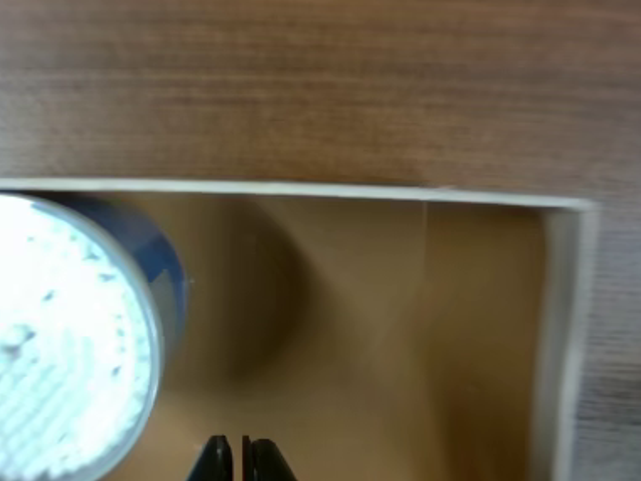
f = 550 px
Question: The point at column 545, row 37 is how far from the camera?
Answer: About 21.8 centimeters

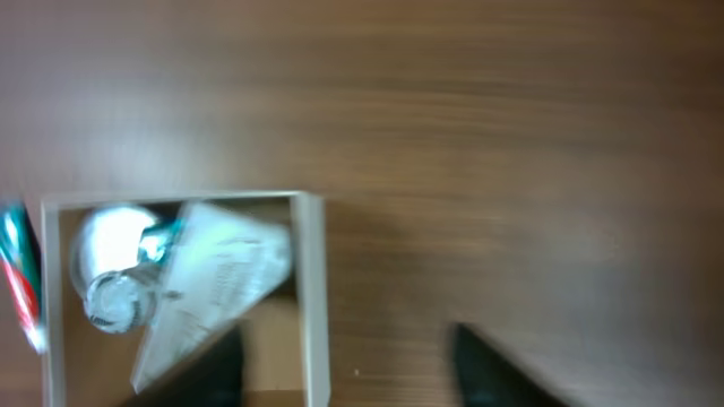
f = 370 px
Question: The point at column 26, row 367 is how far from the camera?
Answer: About 36.0 centimeters

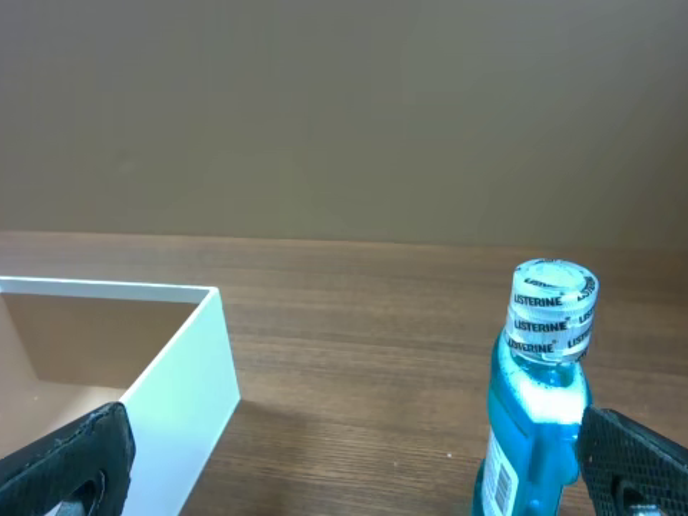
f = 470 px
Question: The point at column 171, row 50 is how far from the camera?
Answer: About 56.2 centimeters

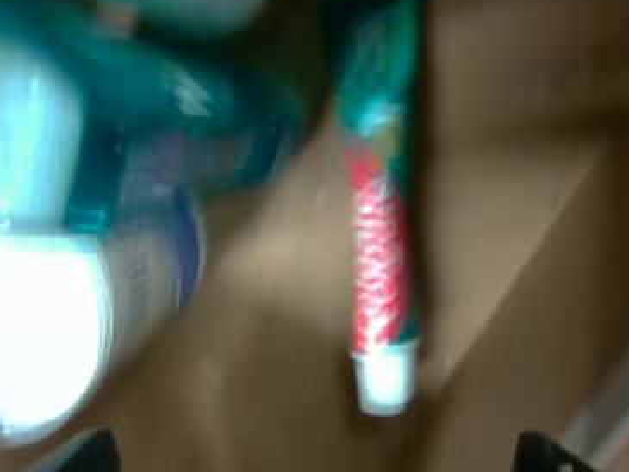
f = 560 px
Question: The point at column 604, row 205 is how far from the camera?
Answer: About 18.6 centimeters

